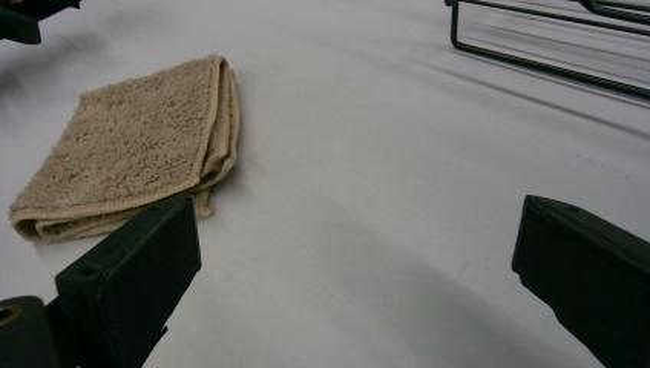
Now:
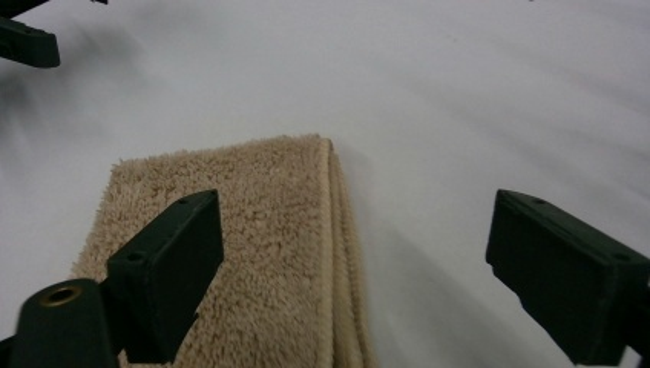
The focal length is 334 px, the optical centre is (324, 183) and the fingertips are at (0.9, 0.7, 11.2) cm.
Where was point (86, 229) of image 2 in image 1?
[56, 139]
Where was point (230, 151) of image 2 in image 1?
[160, 72]
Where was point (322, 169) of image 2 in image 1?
[215, 70]
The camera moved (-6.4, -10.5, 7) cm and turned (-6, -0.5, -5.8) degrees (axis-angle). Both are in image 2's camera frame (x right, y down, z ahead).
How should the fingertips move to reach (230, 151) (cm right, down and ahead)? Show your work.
Match in image 1: (160, 72)
Lens distortion: small
With the camera's turn undone = (160, 72) rotated by (6, 0.5, 5.8) degrees = (171, 15)
Disparity in y = 15 - 151 = -136 px
Pixels from centre = 15 - 183 = -168 px
Depth = (focal length * move down - pixels from centre * move ahead) / disparity = (334 * (-10.5) - (-168) * 7) / (-136) = (-3507 - (-1176)) / (-136) = -2331 / (-136) = 17.1 cm
Right of the camera = (x - centre x) * depth / focal length = (230 - 324) * 17.1 / 334 = -4.8 cm
Down from the camera = (y - centre y) * depth / focal length = (151 - 183) * 17.1 / 334 = -1.6 cm
From the fingertips = (right, down, depth) - fingertips = (-4.8, -1.6, 17.1) - (0.9, 0.7, 11.2) = (-5.7, -2.3, 5.9) cm
If I closed now, would that point be between the fingertips? no
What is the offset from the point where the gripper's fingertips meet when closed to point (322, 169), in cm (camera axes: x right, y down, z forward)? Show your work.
Match in image 1: (215, 70)
Lens distortion: small
With the camera's turn undone = (215, 70) rotated by (6, 0.5, 5.8) degrees = (228, 19)
Disparity in y = 19 - 169 = -150 px
Pixels from centre = 19 - 183 = -164 px
Depth = (focal length * move down - pixels from centre * move ahead) / disparity = (334 * (-10.5) - (-164) * 7) / (-150) = (-3507 - (-1148)) / (-150) = -2359 / (-150) = 15.7 cm
Right of the camera = (x - centre x) * depth / focal length = (322 - 324) * 15.7 / 334 = -0.1 cm
Down from the camera = (y - centre y) * depth / focal length = (169 - 183) * 15.7 / 334 = -0.7 cm
From the fingertips = (right, down, depth) - fingertips = (-0.1, -0.7, 15.7) - (0.9, 0.7, 11.2) = (-1.0, -1.4, 4.5) cm
If I closed now, would that point be between the fingertips? no
